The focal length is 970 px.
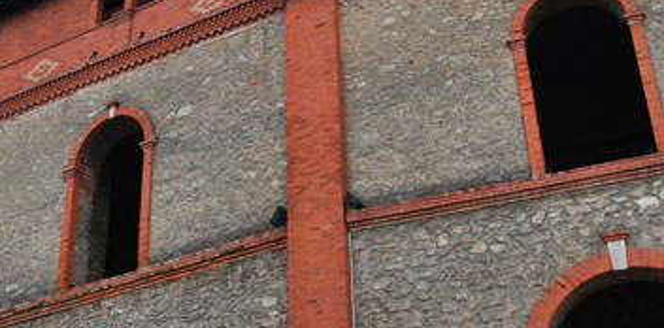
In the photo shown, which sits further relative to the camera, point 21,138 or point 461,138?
point 21,138

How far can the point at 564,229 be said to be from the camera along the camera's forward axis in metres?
10.4

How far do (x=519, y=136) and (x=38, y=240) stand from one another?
7131 millimetres

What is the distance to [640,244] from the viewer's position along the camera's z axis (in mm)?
10080

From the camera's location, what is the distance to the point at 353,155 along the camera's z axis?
11.9 meters

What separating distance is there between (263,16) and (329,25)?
1.22 metres

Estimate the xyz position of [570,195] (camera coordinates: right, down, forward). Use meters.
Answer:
(2.59, 0.34, 10.55)

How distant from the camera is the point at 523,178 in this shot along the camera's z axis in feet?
36.1

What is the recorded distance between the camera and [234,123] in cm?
1307

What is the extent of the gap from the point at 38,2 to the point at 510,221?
384 inches

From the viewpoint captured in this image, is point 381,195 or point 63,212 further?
point 63,212

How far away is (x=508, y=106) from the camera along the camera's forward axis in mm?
11597

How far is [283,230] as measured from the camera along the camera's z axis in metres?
11.6

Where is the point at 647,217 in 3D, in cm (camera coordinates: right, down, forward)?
(331, 57, 1019)

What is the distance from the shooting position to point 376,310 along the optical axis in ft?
34.9

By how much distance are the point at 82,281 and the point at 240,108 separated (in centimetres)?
336

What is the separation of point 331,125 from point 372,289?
89.2 inches

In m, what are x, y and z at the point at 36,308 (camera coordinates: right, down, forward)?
(-4.00, 1.95, 13.05)

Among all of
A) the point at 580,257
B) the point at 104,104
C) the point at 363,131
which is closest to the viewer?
the point at 580,257

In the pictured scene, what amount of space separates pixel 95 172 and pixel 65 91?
58.7 inches

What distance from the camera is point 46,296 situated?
13246 millimetres

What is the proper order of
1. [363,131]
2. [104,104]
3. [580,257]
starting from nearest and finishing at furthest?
[580,257] < [363,131] < [104,104]
